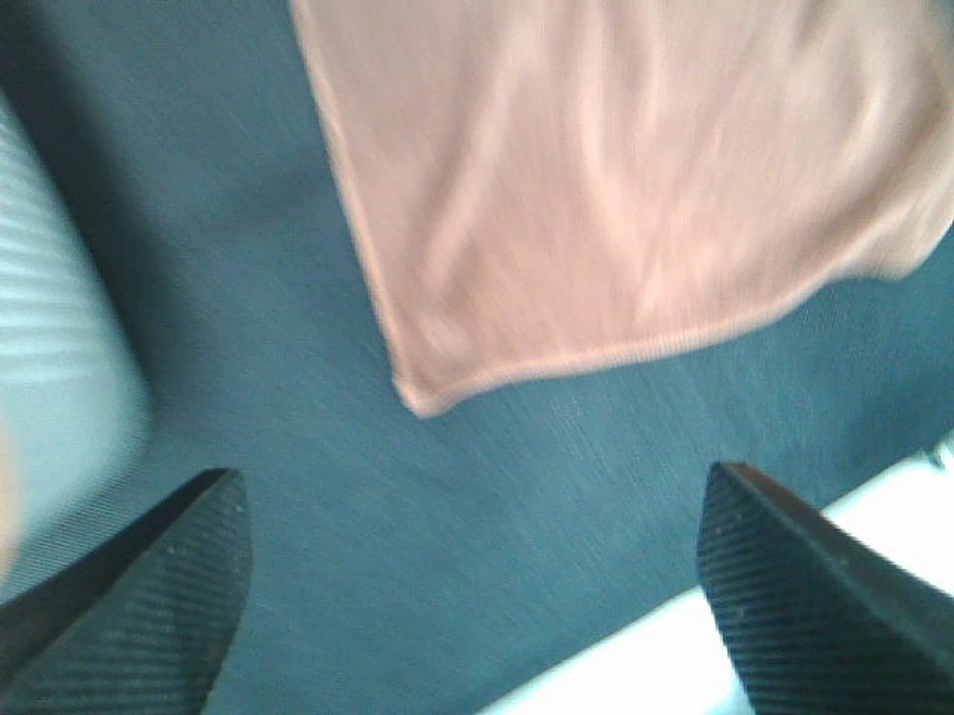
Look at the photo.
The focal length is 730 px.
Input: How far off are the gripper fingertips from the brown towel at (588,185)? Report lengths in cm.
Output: 31.2 centimetres in a straight line.
